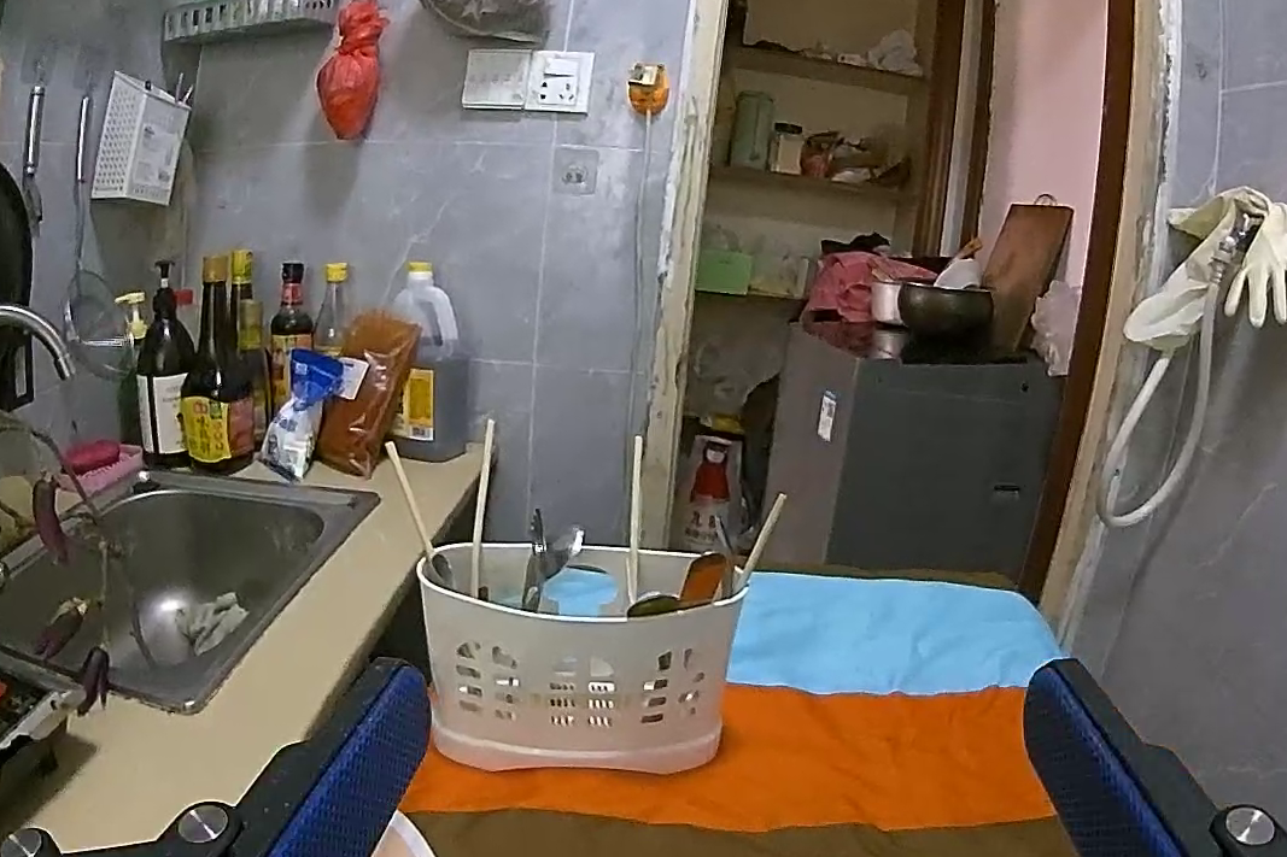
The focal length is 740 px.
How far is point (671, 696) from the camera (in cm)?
41.8
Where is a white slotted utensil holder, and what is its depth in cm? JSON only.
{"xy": [581, 671], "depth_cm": 39.2}
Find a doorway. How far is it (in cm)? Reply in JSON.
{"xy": [910, 154], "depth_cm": 221.1}
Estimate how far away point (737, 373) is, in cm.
224.6
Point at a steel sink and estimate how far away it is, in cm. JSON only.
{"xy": [199, 573], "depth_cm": 72.6}
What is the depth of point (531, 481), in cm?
103.3
